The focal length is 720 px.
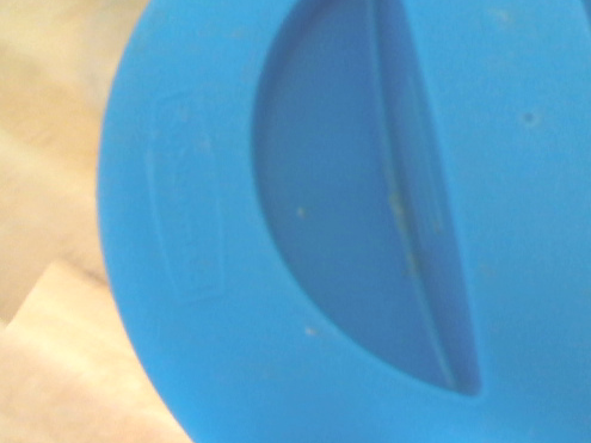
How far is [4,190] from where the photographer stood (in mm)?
461

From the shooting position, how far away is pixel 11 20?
0.475m

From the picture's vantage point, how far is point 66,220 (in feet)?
1.507

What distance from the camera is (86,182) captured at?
46.3 centimetres

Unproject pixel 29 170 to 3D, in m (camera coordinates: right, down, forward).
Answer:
(-0.165, -0.032, 0.463)

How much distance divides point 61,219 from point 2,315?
0.222ft

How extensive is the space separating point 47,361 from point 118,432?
0.061 metres

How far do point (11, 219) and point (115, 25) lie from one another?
0.456 feet

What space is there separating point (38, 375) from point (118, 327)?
0.054 m

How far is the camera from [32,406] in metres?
0.445

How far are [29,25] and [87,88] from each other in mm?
55

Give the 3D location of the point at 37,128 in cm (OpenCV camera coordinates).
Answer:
(-16.1, -5.8, 46.6)

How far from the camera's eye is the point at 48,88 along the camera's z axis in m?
0.470

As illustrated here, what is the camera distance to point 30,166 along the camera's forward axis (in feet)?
1.519

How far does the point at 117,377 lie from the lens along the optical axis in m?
0.448

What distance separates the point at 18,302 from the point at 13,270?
0.020m

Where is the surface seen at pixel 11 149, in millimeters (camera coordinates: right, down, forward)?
(-177, -45, 464)

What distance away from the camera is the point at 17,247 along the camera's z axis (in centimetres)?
45.6
